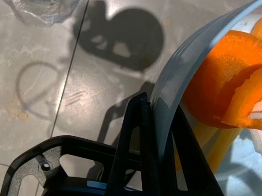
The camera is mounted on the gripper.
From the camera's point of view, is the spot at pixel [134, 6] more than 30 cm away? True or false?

True

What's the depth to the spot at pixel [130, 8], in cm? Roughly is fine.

67 cm

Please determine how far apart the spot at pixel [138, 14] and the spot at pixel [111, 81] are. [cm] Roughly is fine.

17 cm

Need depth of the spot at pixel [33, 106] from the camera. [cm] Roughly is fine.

71 cm

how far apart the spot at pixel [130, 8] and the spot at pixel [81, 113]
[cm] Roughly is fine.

28 cm

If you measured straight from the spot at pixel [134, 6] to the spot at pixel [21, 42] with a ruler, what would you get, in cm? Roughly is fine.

27 cm

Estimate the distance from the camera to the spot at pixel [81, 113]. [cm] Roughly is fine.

72 cm

